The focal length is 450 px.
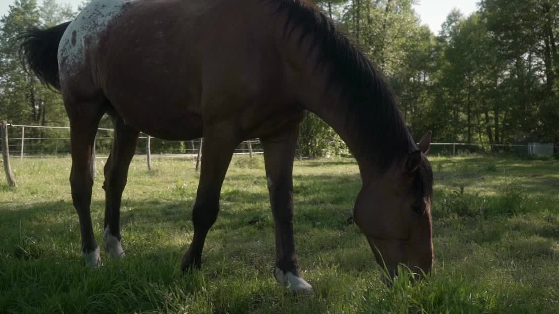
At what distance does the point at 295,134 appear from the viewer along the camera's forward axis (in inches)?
135

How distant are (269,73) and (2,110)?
38.9 m

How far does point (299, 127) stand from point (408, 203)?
126cm

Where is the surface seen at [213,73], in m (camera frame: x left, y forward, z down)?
(0.45, 3.04, -0.57)

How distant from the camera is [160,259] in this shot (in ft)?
10.8

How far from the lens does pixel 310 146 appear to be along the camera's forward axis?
2795 cm

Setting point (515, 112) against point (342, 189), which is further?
point (515, 112)

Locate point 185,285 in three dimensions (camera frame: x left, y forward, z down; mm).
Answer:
(575, 2764, 793)

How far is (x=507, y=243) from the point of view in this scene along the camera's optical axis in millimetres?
4217

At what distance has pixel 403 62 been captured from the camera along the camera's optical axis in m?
31.8

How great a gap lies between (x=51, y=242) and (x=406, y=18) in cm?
2923

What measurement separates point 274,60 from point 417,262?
159cm

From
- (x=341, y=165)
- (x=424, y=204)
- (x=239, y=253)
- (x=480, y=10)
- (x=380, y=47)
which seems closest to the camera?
(x=424, y=204)

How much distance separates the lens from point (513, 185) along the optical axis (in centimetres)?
911

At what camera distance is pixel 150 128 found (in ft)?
11.8

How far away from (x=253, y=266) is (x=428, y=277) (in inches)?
64.8

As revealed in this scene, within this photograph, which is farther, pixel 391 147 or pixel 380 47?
pixel 380 47

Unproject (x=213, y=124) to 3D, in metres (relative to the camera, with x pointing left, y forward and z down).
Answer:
(0.44, 3.02, -0.22)

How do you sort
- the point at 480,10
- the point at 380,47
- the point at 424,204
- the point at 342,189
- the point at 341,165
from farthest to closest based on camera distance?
the point at 480,10
the point at 380,47
the point at 341,165
the point at 342,189
the point at 424,204

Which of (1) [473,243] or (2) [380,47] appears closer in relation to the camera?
(1) [473,243]

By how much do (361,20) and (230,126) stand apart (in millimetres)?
28522

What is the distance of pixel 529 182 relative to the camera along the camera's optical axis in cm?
1078

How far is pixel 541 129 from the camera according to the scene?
91.0 feet
